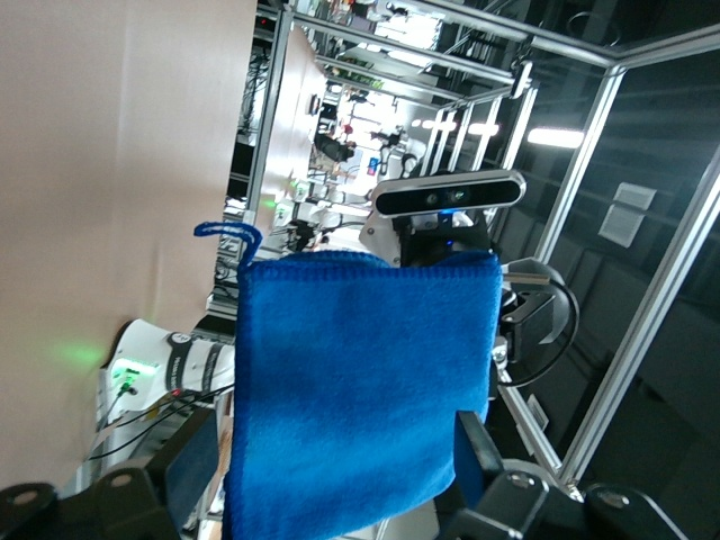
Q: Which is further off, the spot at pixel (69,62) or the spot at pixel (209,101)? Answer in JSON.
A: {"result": "spot at pixel (209,101)"}
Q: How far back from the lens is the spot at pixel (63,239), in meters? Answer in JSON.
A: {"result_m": 0.642}
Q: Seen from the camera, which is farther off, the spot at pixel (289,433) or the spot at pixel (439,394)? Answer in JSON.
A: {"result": "spot at pixel (439,394)"}
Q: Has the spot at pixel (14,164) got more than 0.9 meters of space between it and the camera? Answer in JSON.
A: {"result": false}
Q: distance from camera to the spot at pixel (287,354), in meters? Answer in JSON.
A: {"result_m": 0.156}
